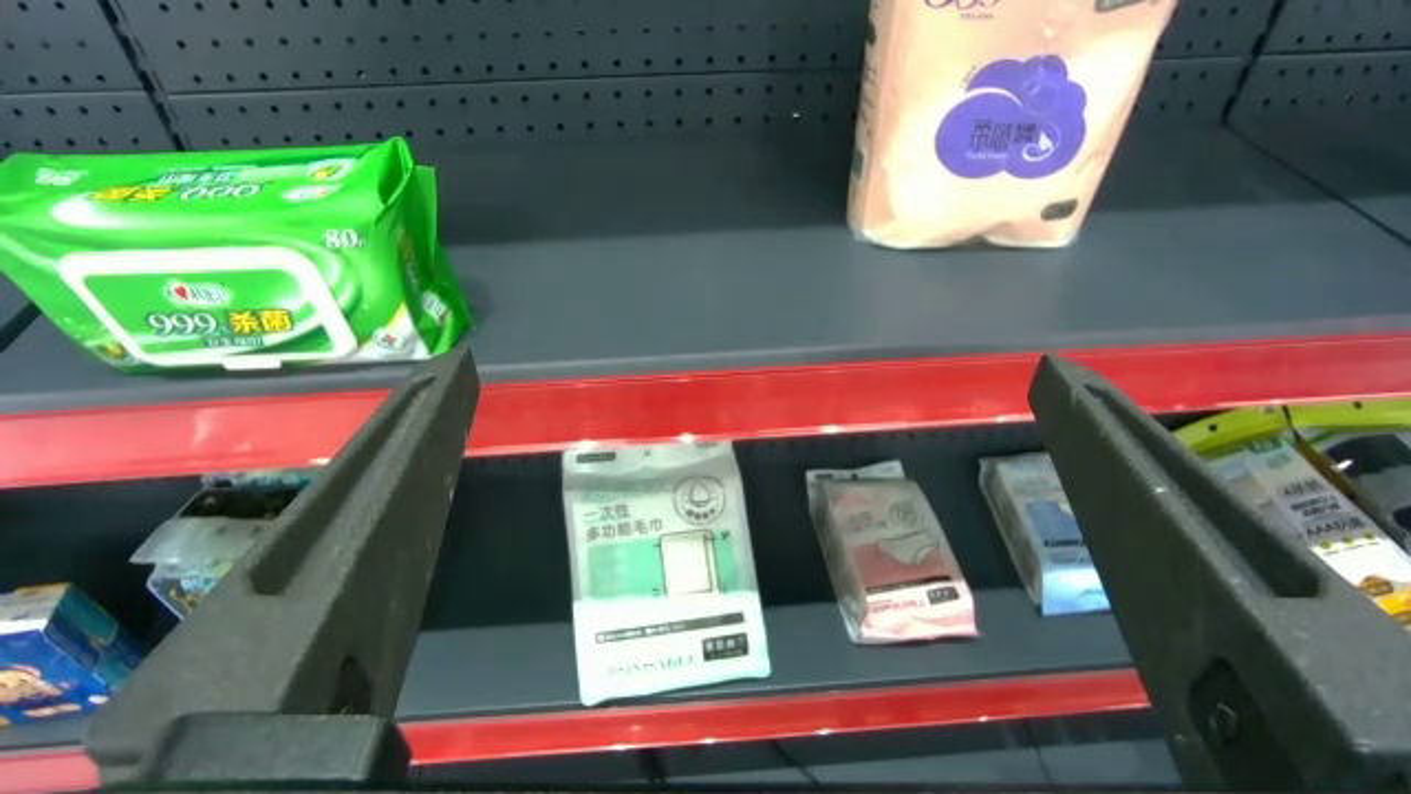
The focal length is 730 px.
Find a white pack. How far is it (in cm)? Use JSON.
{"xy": [669, 614], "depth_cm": 67.4}
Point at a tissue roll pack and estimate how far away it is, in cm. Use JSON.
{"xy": [1002, 78], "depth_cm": 39.3}
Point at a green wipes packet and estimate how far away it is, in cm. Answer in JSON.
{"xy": [237, 261], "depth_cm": 34.5}
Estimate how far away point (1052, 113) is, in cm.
40.3
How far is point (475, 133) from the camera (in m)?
0.613
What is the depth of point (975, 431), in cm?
88.1
